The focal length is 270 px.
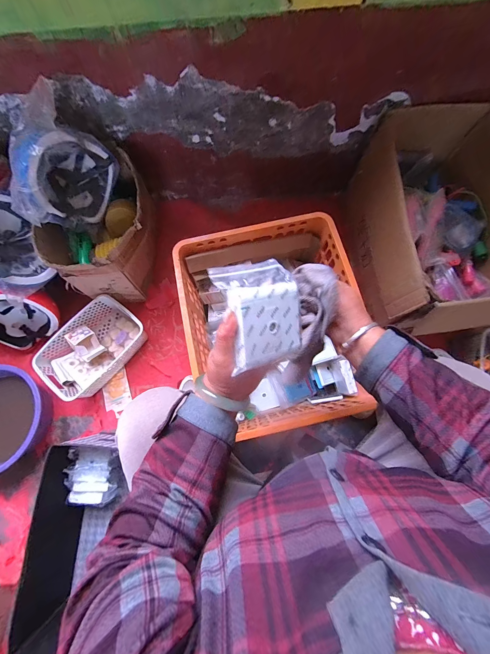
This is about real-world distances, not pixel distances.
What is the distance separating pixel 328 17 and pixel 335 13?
13 mm

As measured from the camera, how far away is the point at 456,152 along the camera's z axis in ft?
2.644

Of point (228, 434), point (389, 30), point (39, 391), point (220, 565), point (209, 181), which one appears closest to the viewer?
point (220, 565)

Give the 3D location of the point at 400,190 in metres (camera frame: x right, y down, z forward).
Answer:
(0.373, -0.327, 0.638)

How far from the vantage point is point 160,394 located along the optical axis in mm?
395

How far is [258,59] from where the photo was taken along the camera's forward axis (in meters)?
0.597

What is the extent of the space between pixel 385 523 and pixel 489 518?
0.084 metres

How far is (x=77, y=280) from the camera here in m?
0.756

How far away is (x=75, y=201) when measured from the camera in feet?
2.410

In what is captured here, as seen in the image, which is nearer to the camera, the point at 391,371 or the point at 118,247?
the point at 391,371

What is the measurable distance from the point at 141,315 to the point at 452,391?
2.712 ft

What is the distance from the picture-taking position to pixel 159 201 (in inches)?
39.63

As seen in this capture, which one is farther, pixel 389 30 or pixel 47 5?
pixel 389 30

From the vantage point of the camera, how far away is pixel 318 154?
84.5cm

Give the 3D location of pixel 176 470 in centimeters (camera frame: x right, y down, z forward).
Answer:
(-7.6, 15.9, 29.6)

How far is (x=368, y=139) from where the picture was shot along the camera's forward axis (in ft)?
2.602

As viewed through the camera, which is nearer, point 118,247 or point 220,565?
point 220,565

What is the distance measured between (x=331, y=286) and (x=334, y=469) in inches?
8.74

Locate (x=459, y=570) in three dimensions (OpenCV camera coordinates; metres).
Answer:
(0.136, 0.154, 0.169)

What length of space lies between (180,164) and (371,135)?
22.99 inches

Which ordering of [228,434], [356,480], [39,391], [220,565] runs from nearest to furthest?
[220,565], [356,480], [228,434], [39,391]

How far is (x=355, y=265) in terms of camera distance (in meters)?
0.909

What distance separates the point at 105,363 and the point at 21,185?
1.663 feet
